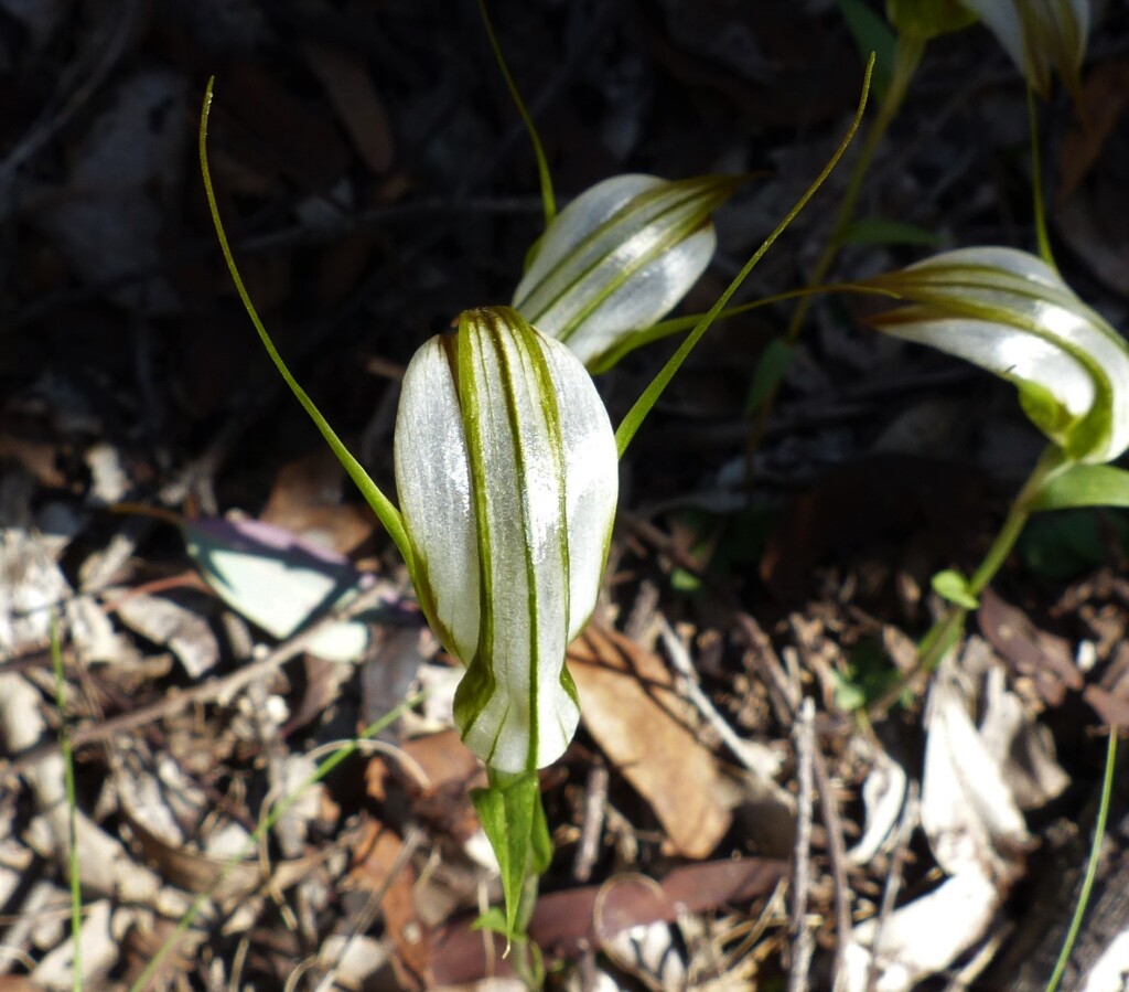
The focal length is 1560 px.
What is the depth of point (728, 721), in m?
0.156
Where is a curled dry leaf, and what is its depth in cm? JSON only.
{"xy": [649, 738], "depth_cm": 15.1}
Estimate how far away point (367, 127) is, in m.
0.181
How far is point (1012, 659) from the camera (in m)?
0.156
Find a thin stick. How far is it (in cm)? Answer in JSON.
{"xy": [821, 780], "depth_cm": 14.2}
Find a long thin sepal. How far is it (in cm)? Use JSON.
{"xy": [281, 366], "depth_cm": 8.2}
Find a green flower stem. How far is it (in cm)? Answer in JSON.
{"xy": [846, 206], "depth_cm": 13.9}
